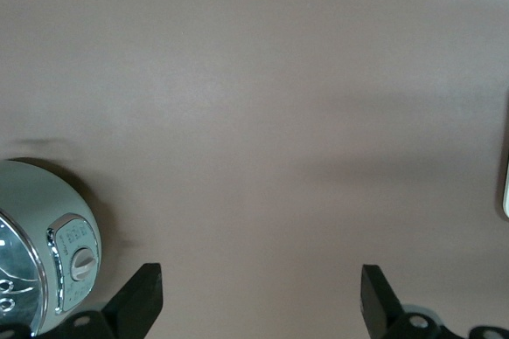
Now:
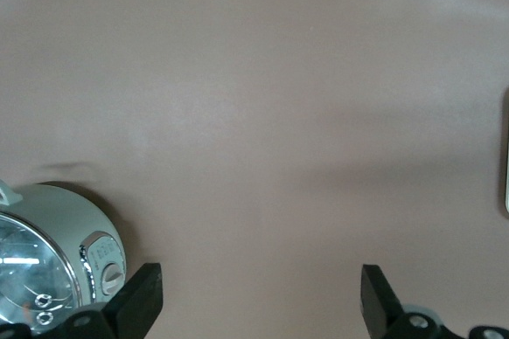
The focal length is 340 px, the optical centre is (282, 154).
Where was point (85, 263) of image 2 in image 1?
[52, 247]
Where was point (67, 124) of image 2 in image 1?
[41, 97]
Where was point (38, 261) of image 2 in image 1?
[3, 243]
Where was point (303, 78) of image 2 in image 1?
[296, 59]
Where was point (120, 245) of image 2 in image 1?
[94, 228]
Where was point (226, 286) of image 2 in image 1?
[207, 274]
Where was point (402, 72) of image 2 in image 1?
[404, 59]
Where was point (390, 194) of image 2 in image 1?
[383, 188]
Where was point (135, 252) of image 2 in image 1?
[112, 237]
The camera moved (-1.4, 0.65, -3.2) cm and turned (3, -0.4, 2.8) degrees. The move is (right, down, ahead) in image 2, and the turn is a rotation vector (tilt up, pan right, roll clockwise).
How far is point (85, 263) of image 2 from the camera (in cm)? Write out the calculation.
In image 1: (52, 247)
Lens distortion: small
Without the rotation = (52, 247) rotated by (-3, 0.4, -2.8) degrees = (57, 277)
Parallax in x = 57 - 85 = -28 px
Pixels from centre = 57 - 282 = -225 px
Depth = (focal length * move right - pixels from centre * move ahead) / parallax = (340 * (-1.4) - (-225) * (-3.2)) / (-28) = (-476 - 720) / (-28) = -1196 / (-28) = 42.7 cm
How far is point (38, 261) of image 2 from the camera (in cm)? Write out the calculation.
In image 1: (3, 243)
Lens distortion: small
Without the rotation = (3, 243) rotated by (-3, 0.4, -2.8) degrees = (8, 275)
Parallax in x = 8 - 38 = -30 px
Pixels from centre = 8 - 282 = -274 px
Depth = (focal length * move right - pixels from centre * move ahead) / parallax = (340 * (-1.4) - (-274) * (-3.2)) / (-30) = (-476 - 876.8) / (-30) = -1352.8 / (-30) = 45.1 cm
